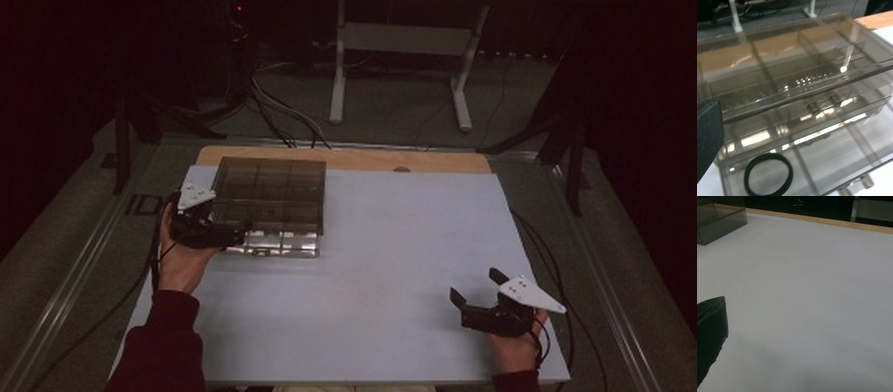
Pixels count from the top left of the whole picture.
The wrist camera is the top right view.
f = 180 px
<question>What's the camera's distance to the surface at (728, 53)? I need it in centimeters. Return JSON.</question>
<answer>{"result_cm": 21.6}</answer>
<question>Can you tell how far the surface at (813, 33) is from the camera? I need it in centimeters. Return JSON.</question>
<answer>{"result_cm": 25.2}</answer>
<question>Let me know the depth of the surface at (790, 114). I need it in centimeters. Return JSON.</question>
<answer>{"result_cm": 16.9}</answer>
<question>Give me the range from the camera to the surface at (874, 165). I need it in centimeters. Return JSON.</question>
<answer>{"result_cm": 22.4}</answer>
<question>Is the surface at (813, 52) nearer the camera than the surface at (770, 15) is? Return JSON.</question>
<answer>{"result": true}</answer>
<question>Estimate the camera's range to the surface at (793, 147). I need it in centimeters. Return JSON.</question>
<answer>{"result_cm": 23.4}</answer>
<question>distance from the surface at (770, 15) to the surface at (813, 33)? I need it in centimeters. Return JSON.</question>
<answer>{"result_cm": 161.8}</answer>
